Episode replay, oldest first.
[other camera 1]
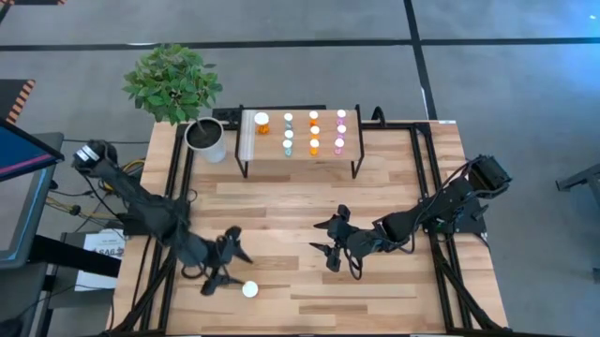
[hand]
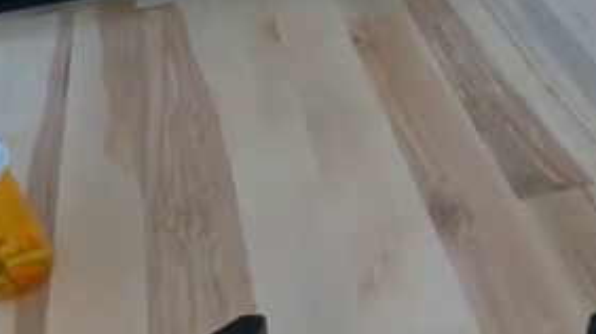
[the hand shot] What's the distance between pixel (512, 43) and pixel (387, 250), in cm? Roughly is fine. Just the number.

18

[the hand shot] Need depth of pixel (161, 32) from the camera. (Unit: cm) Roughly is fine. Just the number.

48

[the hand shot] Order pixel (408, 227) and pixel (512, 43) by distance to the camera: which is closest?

pixel (408, 227)

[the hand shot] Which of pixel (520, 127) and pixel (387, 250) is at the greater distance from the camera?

pixel (520, 127)

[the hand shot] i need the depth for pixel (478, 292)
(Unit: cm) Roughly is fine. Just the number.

28

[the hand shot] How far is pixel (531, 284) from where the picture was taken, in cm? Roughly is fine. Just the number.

28

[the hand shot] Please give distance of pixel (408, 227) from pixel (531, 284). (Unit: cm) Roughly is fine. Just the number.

6

